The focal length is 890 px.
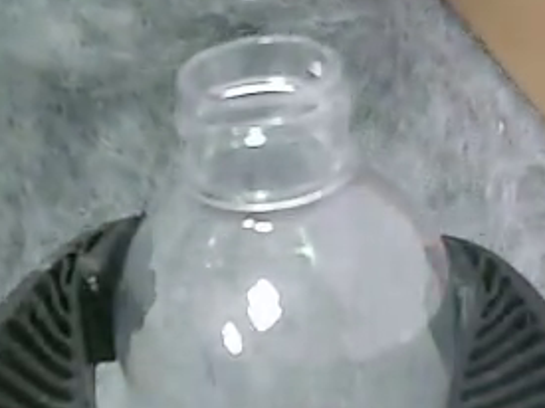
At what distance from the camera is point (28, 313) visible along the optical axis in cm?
11.1

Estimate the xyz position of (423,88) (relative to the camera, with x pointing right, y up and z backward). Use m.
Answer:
(0.036, 0.028, -0.211)

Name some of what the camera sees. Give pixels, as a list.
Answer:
- clear plastic bottle [266,139]

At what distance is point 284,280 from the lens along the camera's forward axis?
116 mm

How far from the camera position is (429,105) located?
210mm

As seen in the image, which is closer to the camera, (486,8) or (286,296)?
(286,296)

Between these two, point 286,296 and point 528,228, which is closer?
point 286,296

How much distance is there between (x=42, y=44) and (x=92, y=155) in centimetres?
2.8

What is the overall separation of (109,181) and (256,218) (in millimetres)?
76

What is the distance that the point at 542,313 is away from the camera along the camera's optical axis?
10.9 centimetres

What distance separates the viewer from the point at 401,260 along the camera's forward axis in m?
0.12

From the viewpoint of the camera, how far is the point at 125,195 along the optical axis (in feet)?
0.61

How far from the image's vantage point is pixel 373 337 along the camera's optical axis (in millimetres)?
117

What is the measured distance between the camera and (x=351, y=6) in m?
0.21

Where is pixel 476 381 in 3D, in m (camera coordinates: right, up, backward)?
(0.023, -0.020, -0.102)

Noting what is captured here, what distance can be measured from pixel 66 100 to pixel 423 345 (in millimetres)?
105

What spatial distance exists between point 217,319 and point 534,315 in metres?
0.04
